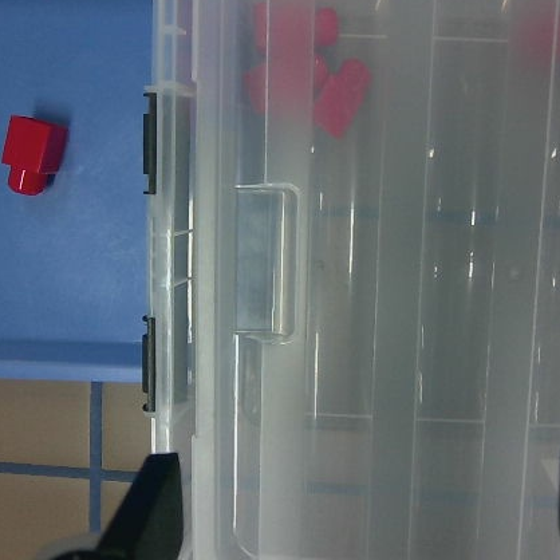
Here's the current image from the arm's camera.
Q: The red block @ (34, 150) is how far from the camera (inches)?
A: 18.4 inches or so.
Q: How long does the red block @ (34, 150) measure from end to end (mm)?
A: That's around 57 millimetres.
